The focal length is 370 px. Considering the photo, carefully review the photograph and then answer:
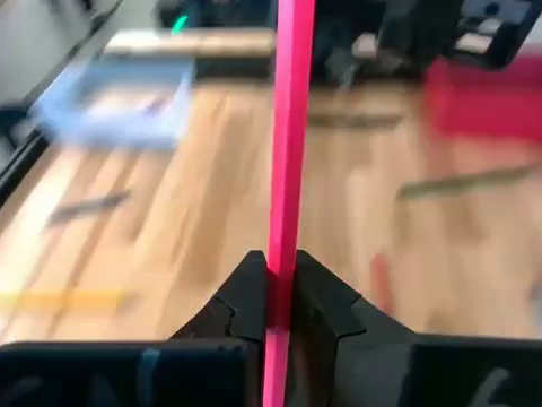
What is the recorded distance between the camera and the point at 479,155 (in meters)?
0.471

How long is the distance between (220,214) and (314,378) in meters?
0.347

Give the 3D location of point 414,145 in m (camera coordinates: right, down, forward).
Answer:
(0.184, -0.075, 0.486)

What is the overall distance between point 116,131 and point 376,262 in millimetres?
354

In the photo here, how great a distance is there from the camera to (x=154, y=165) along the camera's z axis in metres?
0.466

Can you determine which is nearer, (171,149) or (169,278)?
(169,278)

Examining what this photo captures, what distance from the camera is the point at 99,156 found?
479 mm

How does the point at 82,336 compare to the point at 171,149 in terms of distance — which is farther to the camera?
the point at 171,149

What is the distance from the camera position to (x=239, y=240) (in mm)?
383

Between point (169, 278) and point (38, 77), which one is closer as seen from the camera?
point (169, 278)

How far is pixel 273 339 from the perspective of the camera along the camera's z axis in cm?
9.0

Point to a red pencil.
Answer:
(290, 136)

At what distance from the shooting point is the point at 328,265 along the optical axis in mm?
362

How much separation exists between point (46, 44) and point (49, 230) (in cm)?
308.1

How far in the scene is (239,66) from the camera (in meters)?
0.610

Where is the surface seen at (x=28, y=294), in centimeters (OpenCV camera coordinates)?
(-23.6, 8.8, 33.7)

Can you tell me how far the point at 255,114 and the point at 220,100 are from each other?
7.0cm

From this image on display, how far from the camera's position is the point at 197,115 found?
540mm
